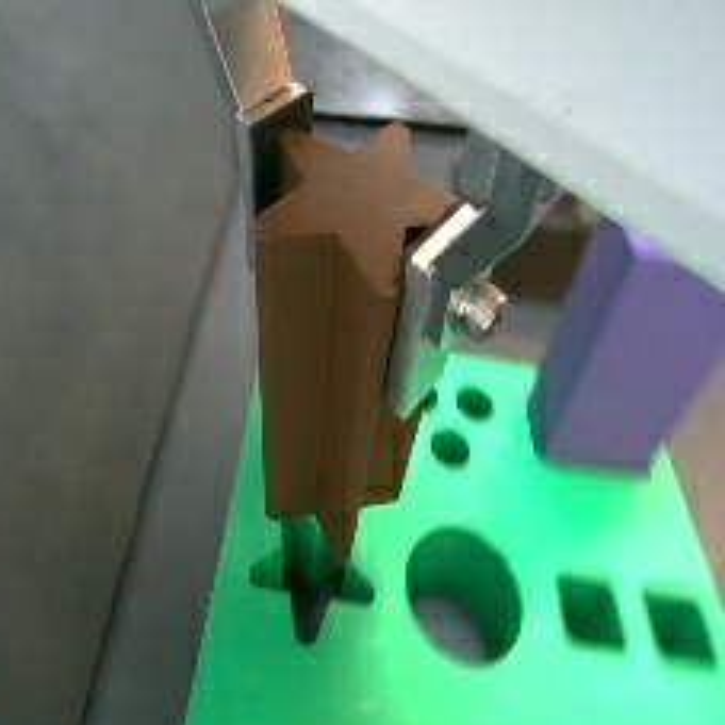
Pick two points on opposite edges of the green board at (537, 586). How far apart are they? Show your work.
True size: about 23.2 cm
Opposite edges: (215, 586), (713, 586)
Size in the image = 713 - 215 = 498 px
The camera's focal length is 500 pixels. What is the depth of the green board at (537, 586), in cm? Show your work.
Depth = focal length * true size / size in the image = 500 * 23.2 / 498 = 23.3 cm
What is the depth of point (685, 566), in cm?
23.8
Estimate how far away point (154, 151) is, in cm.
40.0
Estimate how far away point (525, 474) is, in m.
0.263
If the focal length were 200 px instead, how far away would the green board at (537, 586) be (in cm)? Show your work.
Depth = focal length * true size / size in the image = 200 * 23.2 / 498 = 9.3 cm
